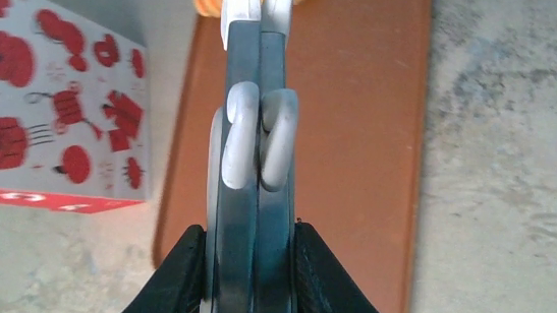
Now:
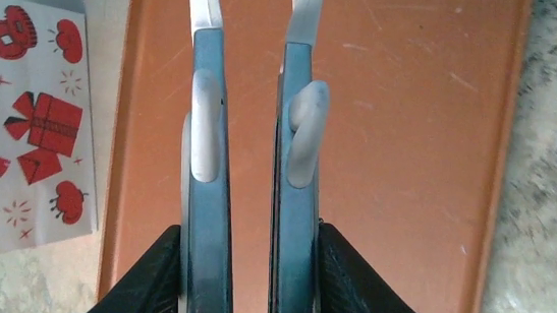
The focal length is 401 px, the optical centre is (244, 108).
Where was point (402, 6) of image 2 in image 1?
[368, 29]
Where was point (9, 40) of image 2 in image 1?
[106, 54]
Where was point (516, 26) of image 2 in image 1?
[423, 35]
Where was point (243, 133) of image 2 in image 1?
hidden
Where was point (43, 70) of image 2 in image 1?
[123, 78]
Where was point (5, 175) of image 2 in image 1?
[100, 141]
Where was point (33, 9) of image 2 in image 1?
[118, 38]
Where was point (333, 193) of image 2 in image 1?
[335, 131]
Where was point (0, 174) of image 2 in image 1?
[98, 139]
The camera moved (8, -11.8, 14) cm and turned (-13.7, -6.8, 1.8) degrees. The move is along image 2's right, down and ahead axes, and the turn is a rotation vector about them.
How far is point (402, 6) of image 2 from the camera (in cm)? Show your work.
Match in image 1: (368, 29)
Lens distortion: small
With the camera's turn undone = (368, 29) rotated by (13.7, 6.8, -1.8) degrees = (431, -90)
Disparity in y = -90 - 6 = -96 px
Pixels from centre = -90 - 108 = -198 px
Depth = (focal length * move down - pixels from centre * move ahead) / disparity = (401 * (-11.8) - (-198) * 14) / (-96) = (-4731.8 - (-2772)) / (-96) = -1959.8 / (-96) = 20.4 cm
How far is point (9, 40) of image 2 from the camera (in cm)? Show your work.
Match in image 1: (106, 54)
Lens distortion: small
With the camera's turn undone = (106, 54) rotated by (13.7, 6.8, -1.8) degrees = (148, -41)
Disparity in x = 148 - 9 = 139 px
Pixels from centre = 148 - 244 = -96 px
Depth = (focal length * move right - pixels from centre * move ahead) / disparity = (401 * 8 - (-96) * 14) / 139 = (3208 - (-1344)) / 139 = 4552 / 139 = 32.7 cm
